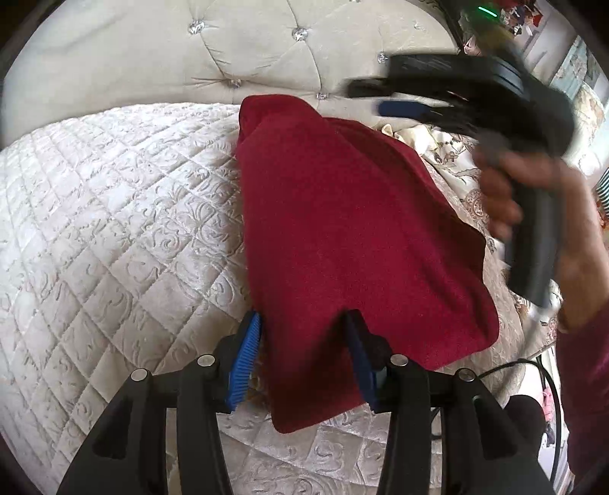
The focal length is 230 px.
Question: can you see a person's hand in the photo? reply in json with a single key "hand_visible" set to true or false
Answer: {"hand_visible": true}

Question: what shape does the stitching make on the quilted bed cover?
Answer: the stitching makes a grid of diamond shapes.

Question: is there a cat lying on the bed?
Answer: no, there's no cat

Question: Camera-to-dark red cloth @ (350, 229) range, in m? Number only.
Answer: 0.142

